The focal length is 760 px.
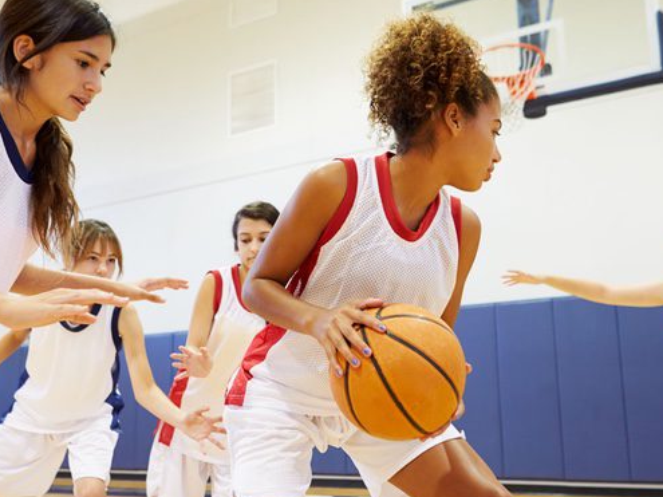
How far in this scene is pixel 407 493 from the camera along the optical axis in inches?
77.0

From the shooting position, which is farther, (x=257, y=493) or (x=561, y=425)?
(x=561, y=425)

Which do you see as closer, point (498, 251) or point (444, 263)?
point (444, 263)

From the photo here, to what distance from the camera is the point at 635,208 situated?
5967mm

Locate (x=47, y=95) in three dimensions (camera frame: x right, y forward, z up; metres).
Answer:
(-0.66, 1.77, 0.36)

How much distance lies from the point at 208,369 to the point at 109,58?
144 cm

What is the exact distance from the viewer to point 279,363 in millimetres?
1890

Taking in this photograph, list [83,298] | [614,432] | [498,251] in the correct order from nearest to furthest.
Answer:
[83,298] < [614,432] < [498,251]

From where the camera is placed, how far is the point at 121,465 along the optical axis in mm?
7766

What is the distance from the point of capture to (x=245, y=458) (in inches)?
70.1

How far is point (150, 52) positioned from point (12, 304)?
27.4ft

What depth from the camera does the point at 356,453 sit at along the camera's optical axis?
6.52 feet

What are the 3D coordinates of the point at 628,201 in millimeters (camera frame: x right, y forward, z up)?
(2342, 6001, 370)

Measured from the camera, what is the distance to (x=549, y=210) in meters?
6.34

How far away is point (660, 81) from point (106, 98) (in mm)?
6662

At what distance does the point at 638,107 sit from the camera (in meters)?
6.08

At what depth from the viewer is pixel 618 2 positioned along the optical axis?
5.38 m

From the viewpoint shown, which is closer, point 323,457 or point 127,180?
point 323,457

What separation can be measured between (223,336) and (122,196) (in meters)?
5.91

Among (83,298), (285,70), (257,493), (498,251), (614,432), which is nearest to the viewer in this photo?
(83,298)

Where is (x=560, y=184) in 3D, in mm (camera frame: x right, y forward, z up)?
(1900, 6315, 534)

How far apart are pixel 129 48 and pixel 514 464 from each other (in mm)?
6705

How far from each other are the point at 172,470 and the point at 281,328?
186cm
